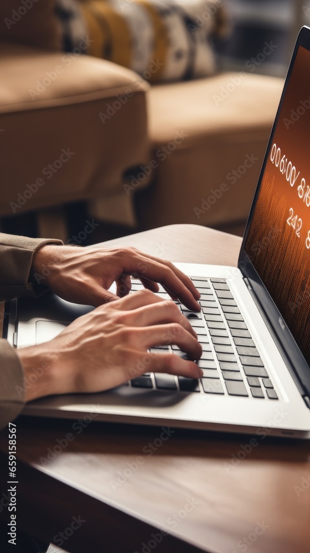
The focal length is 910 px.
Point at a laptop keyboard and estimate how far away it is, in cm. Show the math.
Position in the image: (218, 348)
Endpoints: (192, 277), (239, 396)
Size in pixels = sqrt((239 - 192)^2 + (396 - 277)^2) = 128 px
Real size ≈ 17.0 cm
Distance from the camera = focal length * real size / size in pixels = 910 * 17.0 / 128 = 120.9 cm
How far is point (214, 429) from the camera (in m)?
1.06
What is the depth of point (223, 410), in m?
1.08
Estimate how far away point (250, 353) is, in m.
1.23
